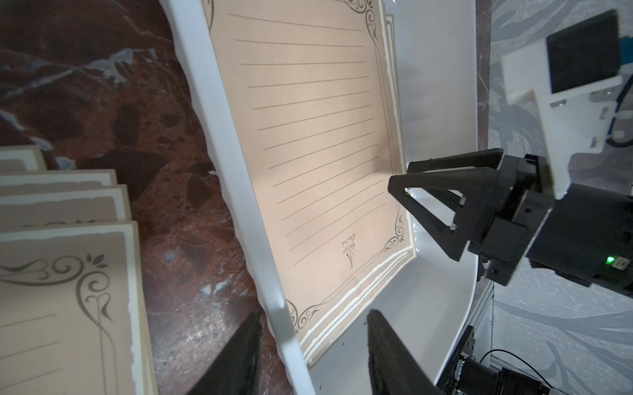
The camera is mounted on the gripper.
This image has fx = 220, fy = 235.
### What's the depth to the loose sheets at (62, 307)? Answer in a sentence.
In camera coordinates, the loose sheets at (62, 307) have a depth of 9.7 centimeters.

### I want to know how far the table at (103, 86) is from the camera. Answer in a sentence.
The z-distance from the camera to the table at (103, 86) is 10.0 centimeters.

### how much behind the spot at (240, 129) is the spot at (573, 21)
Answer in a sentence.
In this image, the spot at (573, 21) is behind the spot at (240, 129) by roughly 30.3 centimeters.

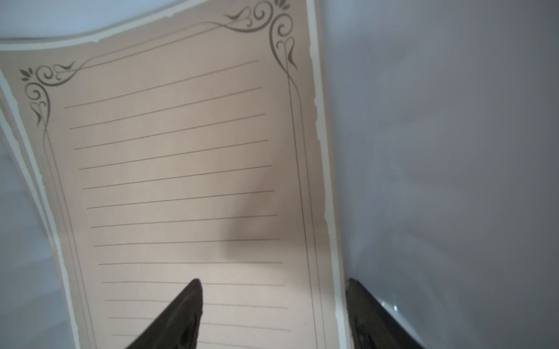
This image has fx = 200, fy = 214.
### What's the depth to the ruled paper at (181, 166)? Answer in a sentence.
In camera coordinates, the ruled paper at (181, 166) has a depth of 10.9 centimeters.

### I want to know how far the spot at (253, 211) is from the camera. Answer in a sentence.
The z-distance from the camera to the spot at (253, 211) is 10.1 centimeters.

### how much behind the white box floor at (438, 151) is the spot at (182, 176)
Answer in a sentence.
In this image, the spot at (182, 176) is behind the white box floor at (438, 151) by roughly 3.1 centimeters.

